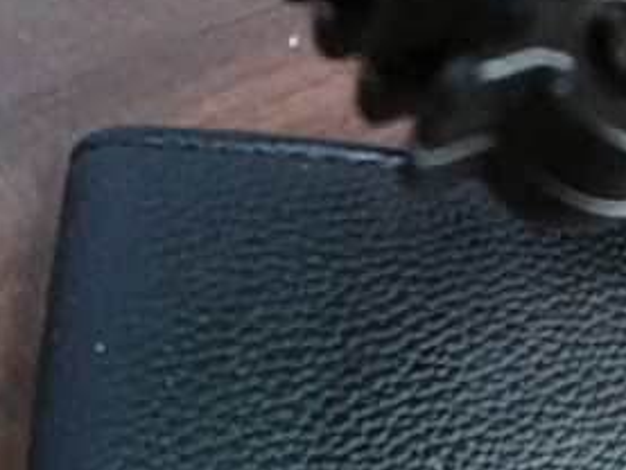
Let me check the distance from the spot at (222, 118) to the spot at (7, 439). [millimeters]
Roughly 76 mm.
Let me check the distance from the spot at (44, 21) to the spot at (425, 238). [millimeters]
Roughly 95 mm.
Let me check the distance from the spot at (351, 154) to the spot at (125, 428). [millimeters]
Roughly 55 mm.
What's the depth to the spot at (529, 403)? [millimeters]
Roughly 110 mm.
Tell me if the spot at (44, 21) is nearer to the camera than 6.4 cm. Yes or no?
No.
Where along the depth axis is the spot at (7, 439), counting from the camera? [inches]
Roughly 4.7 in.
